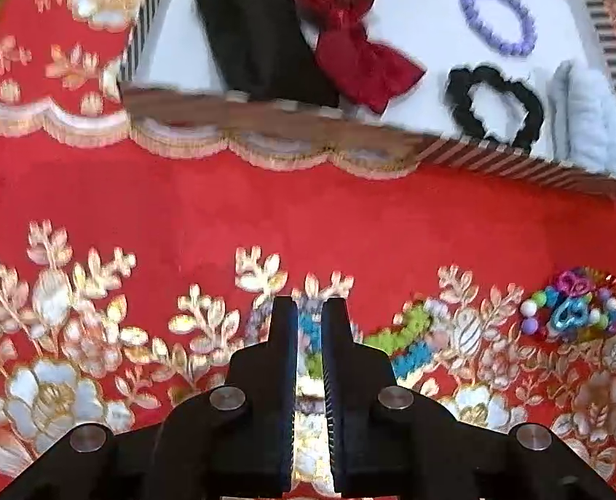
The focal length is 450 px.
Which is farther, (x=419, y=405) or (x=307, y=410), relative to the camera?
(x=307, y=410)

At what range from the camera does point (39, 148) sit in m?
0.195

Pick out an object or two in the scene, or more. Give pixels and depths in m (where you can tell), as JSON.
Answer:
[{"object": "purple bead bracelet", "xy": [498, 17]}, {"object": "pale blue cloth", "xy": [590, 123], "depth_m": 0.234}, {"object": "red embroidered cloth", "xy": [164, 225], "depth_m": 0.204}, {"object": "red bow", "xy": [362, 50], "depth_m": 0.217}, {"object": "striped-rim white tray", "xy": [519, 161], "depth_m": 0.219}, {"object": "colourful bead bracelet", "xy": [573, 304]}]

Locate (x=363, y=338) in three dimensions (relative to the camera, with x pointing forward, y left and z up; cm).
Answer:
(21.3, -2.7, -4.3)

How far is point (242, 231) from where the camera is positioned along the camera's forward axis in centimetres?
21.1

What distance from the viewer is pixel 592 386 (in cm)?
23.7

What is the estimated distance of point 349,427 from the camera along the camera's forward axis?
0.079 m

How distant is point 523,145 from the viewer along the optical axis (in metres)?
0.241

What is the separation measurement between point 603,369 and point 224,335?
238 mm

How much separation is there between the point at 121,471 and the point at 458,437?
5.9cm

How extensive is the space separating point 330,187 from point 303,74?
61 millimetres

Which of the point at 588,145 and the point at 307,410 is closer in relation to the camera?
the point at 307,410

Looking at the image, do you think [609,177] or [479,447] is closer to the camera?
[479,447]

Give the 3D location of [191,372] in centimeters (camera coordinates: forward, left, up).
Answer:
(19.4, 5.2, -5.6)

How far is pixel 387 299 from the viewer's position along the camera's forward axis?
8.63 inches

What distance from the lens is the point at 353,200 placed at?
226mm

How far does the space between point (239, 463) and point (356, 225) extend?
165mm

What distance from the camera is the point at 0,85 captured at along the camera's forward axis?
0.188 metres
